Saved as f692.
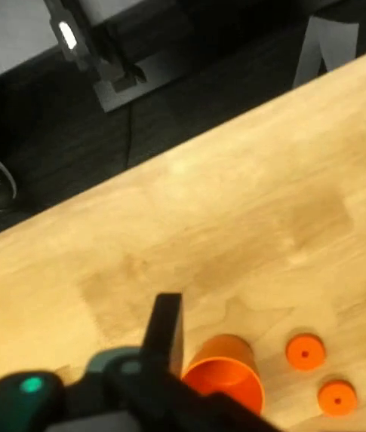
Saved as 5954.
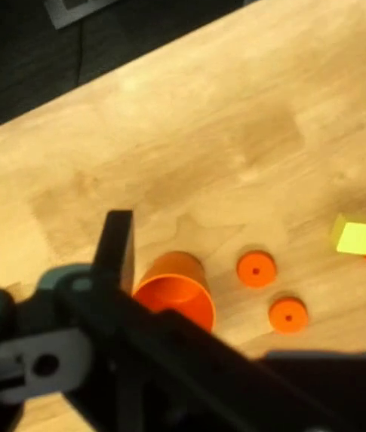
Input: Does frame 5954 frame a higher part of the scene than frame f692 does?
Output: no
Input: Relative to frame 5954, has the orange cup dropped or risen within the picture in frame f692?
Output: dropped
